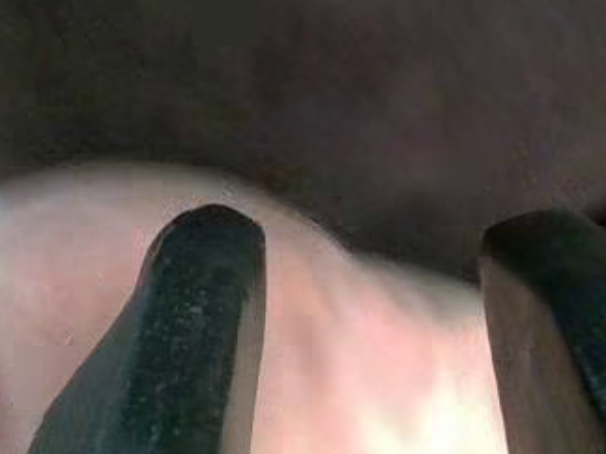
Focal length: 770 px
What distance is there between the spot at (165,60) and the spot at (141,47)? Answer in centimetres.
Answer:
Close to 0.6 cm.
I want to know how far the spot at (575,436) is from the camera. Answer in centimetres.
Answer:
Maybe 6.7 cm.
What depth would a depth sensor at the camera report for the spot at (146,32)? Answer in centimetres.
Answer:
Maybe 14.9 cm.
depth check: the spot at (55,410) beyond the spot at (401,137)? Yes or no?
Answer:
no
